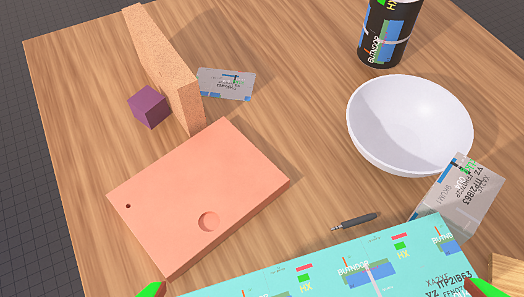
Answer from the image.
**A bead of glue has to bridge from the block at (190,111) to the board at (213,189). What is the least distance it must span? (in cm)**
0.7 cm

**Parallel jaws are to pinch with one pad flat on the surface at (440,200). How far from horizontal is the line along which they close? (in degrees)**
90°

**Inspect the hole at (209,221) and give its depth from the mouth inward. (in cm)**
0.5 cm

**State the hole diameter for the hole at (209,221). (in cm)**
2.4 cm

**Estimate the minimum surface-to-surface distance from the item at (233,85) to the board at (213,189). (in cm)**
4.4 cm

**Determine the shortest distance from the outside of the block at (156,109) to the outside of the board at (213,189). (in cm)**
5.8 cm

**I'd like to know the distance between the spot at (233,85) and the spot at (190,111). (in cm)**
11.2 cm

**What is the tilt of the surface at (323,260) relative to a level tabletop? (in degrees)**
0°

